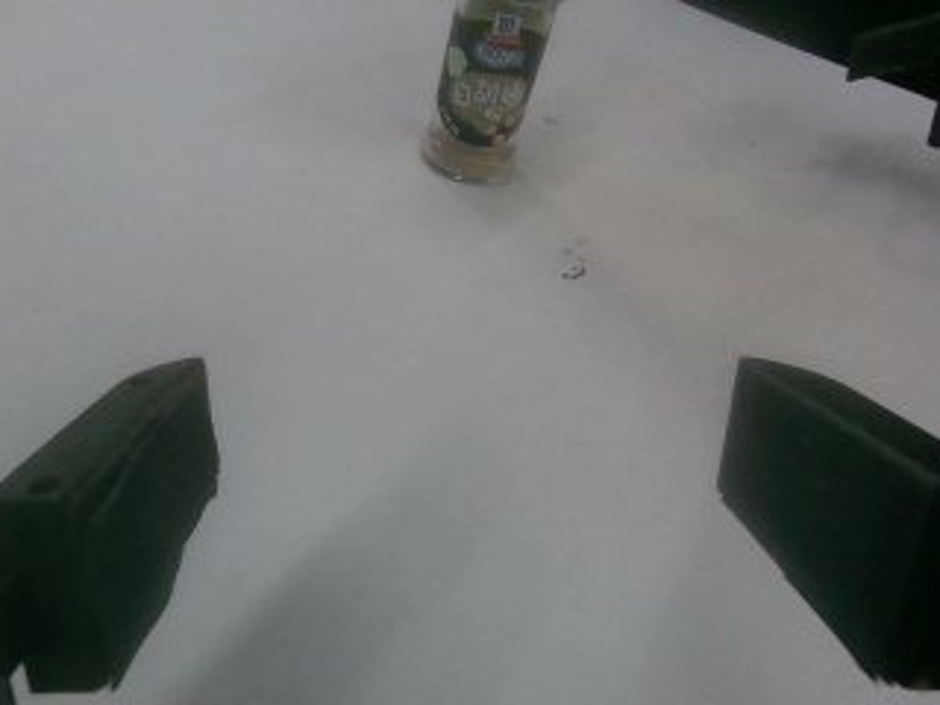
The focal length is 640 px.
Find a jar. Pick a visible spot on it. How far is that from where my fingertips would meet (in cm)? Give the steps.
Where the fingertips would meet: at (459, 395), depth ≈ 11.4 cm
Jar: at (486, 92), depth ≈ 24.5 cm
Forward = object depth - fingertip depth = 24.5 - 11.4 = 13.1 cm
Right of the fingertips ≈ 2.1 cm
Down from the fingertips ≈ -10.8 cm
Straight-line distance = sqrt(forward^2 + right^2 + down^2) = sqrt(13.1^2 + 2.1^2 + (-10.8)^2) = 17.1 cm
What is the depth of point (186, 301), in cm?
19.6
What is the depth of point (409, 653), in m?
0.136
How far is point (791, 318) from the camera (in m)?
0.250
